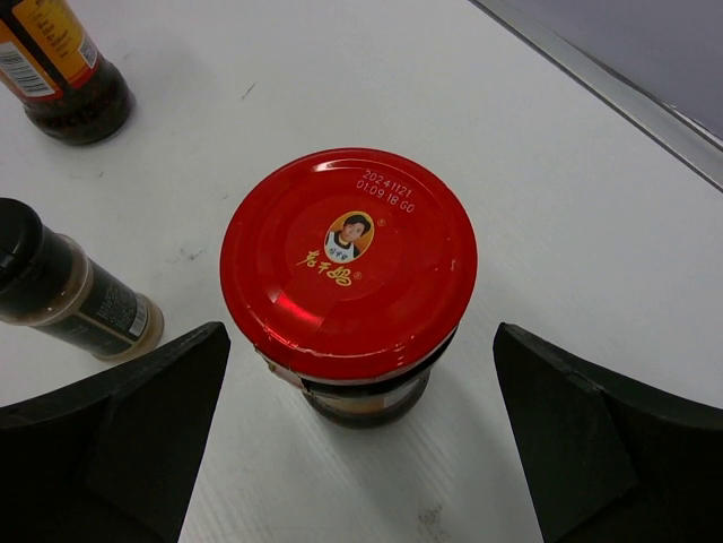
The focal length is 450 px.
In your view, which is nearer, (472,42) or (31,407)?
(31,407)

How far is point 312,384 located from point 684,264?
0.24 meters

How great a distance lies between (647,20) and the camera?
292mm

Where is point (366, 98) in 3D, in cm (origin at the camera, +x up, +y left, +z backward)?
(11.9, -0.6, -31.1)

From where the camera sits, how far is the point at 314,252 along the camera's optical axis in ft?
0.36

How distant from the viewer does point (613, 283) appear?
24.6 cm

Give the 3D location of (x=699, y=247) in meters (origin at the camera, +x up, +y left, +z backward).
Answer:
(0.013, -0.198, -0.254)

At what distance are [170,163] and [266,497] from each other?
213 millimetres

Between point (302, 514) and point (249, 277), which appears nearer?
point (249, 277)

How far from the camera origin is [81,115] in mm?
282

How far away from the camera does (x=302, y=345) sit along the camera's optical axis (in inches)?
3.95

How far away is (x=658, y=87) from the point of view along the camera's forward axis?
1.022ft

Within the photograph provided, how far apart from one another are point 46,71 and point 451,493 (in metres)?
0.31

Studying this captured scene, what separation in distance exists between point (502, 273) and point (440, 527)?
0.438 ft

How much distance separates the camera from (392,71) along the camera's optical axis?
1.053 ft

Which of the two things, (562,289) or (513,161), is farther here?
(513,161)

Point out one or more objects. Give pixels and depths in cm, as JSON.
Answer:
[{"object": "shaker", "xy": [68, 296], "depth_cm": 17.3}]

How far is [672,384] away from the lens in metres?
0.22
